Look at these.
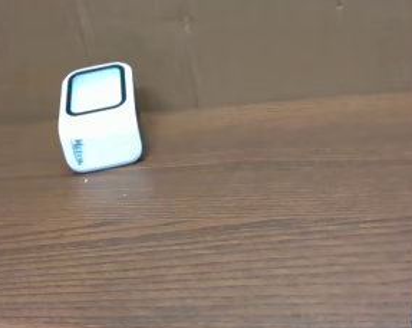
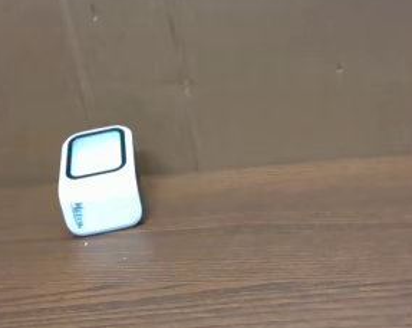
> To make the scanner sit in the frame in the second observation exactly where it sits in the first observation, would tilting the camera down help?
yes
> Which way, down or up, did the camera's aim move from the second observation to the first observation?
down
